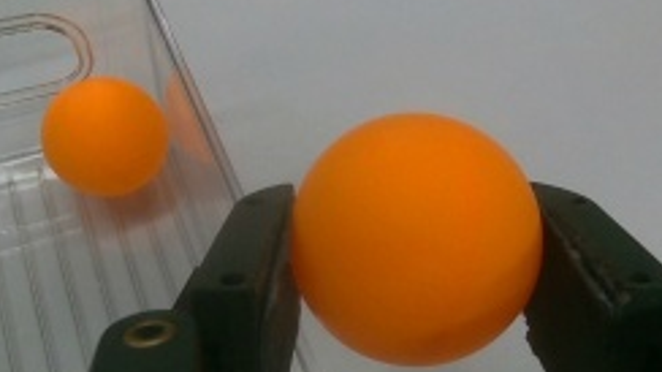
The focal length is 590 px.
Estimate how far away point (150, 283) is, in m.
0.20
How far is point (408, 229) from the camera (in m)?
0.07
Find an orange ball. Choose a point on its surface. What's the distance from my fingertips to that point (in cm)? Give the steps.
Where the fingertips would meet: pixel (403, 235), depth ≈ 11.4 cm
Orange ball: pixel (419, 234), depth ≈ 7.0 cm
Forward = object depth - fingertip depth = 7.0 - 11.4 = -4.4 cm
Right of the fingertips ≈ -0.2 cm
Down from the fingertips ≈ -0.3 cm
Total distance = √(forward² + right² + down²) = √((-4.4)² + (-0.2)² + (-0.3)²) = 4.4 cm
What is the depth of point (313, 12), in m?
0.28
